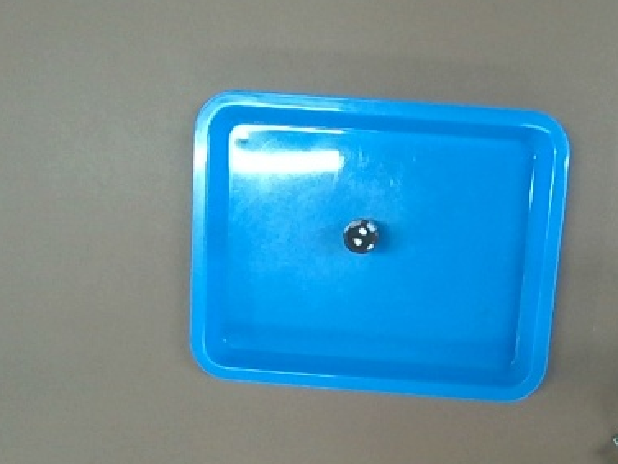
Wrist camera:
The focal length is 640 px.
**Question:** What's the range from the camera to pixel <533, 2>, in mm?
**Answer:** The camera is separated from pixel <533, 2> by 570 mm.

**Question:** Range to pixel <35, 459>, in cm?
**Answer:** The distance between the lens and pixel <35, 459> is 66.5 cm.

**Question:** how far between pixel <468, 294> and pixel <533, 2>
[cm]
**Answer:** The straight-line distance between pixel <468, 294> and pixel <533, 2> is 27.1 cm.

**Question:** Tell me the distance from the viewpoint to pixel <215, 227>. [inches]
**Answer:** The range from the camera to pixel <215, 227> is 24.0 in.

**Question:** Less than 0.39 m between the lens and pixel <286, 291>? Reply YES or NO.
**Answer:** NO

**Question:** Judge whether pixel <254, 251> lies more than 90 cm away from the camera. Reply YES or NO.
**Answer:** NO

